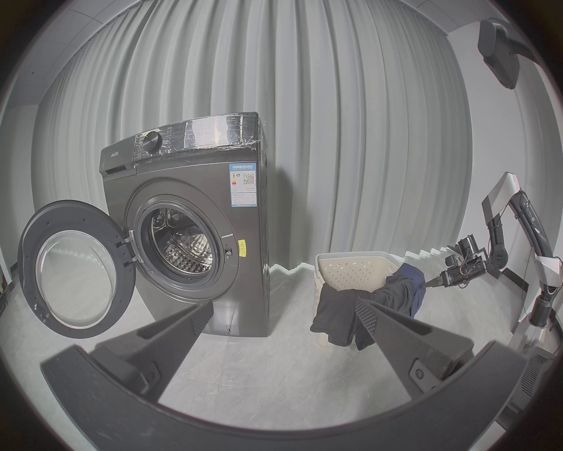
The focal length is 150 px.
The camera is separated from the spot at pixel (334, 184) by 35.3in.
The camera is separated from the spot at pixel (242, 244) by 16.9in.
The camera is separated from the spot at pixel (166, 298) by 19.7in.
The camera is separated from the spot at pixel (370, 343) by 18.1in.
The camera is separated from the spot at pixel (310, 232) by 42.1in.
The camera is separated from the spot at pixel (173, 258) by 22.4in.
